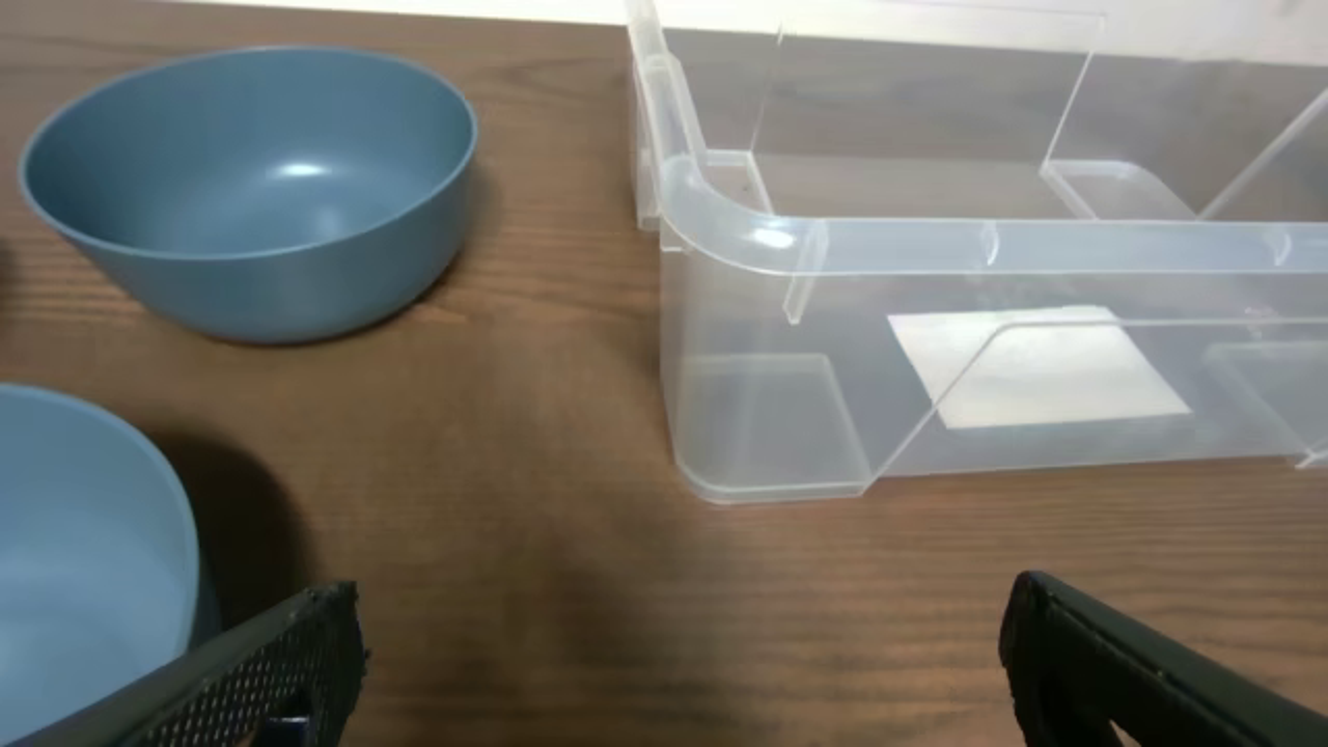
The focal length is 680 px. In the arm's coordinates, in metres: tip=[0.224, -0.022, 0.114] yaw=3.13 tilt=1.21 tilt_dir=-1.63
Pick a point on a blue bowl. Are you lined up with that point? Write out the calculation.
Blue bowl: at (245, 175)
Going straight down, the gripper lands: below the picture
Error right in the picture ≈ -0.201 m
Error up in the picture ≈ 0.265 m
Picture right, in the arm's axes = (cos(yaw), sin(yaw)) = (cos(3.13), sin(3.13)) = (-1.000, 0.012)
Picture up, in the arm's axes = (-sin(yaw), cos(yaw)) = (-0.012, -1.000)
Move = error right * picture right + error up * picture up = -0.201 * (-1.000, 0.012) + 0.265 * (-0.012, -1.000) = (0.198, -0.267) m
Target = tip + move = (0.224, -0.022) + (0.198, -0.267) = (0.422, -0.289) m
Length of the move = sqrt(0.198^2 + (-0.267)^2) = 0.332 m
Lined up (within 0.02 m)? 0.332 >= 0.02, so no
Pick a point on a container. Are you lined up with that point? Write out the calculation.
Container: at (984, 200)
Going straight down, the gripper lands: below the picture
Error right in the picture ≈ 0.208 m
Error up in the picture ≈ 0.317 m
Picture right, in the arm's axes = (cos(yaw), sin(yaw)) = (cos(3.13), sin(3.13)) = (-1.000, 0.012)
Picture up, in the arm's axes = (-sin(yaw), cos(yaw)) = (-0.012, -1.000)
Move = error right * picture right + error up * picture up = 0.208 * (-1.000, 0.012) + 0.317 * (-0.012, -1.000) = (-0.212, -0.315) m
Target = tip + move = (0.224, -0.022) + (-0.212, -0.315) = (0.012, -0.337) m
Length of the move = sqrt((-0.212)^2 + (-0.315)^2) = 0.380 m
Lined up (within 0.02 m)? 0.380 >= 0.02, so no
